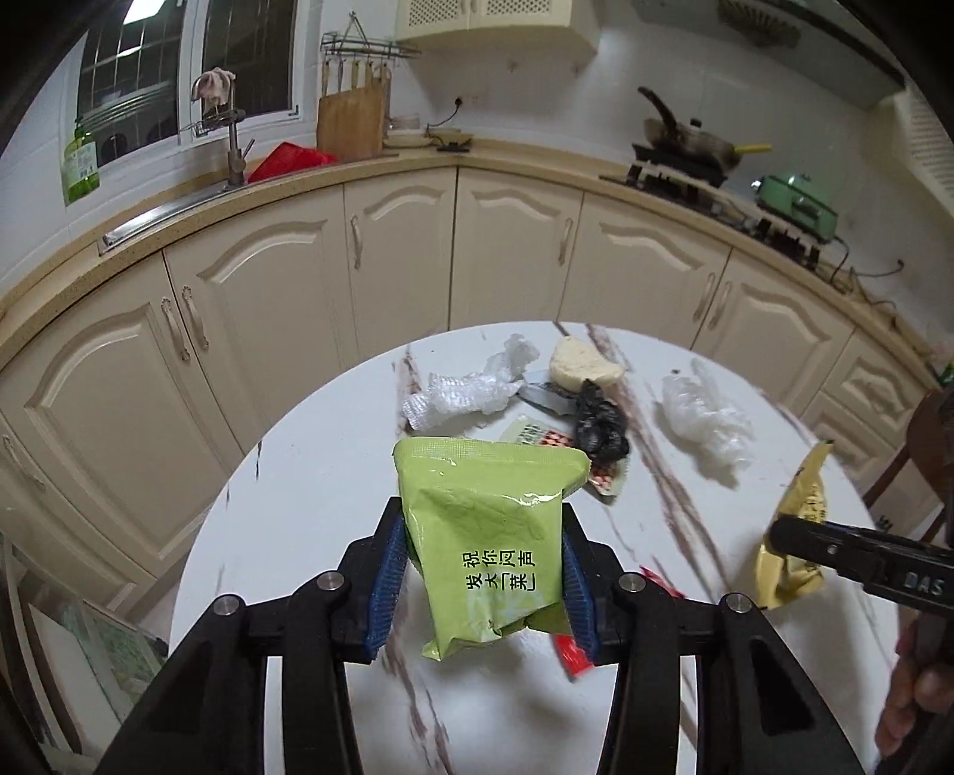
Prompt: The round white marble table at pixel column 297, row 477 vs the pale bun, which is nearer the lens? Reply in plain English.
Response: Of the round white marble table and the pale bun, the shallower in depth is the round white marble table.

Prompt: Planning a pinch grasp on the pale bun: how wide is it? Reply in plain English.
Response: Side to side, the width of the pale bun is about 5.0 cm.

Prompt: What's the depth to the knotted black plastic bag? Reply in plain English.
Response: The distance from the camera to the knotted black plastic bag is 23.4 cm.

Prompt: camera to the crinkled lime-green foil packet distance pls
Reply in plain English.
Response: The camera's distance to the crinkled lime-green foil packet comes out to 11.2 cm.

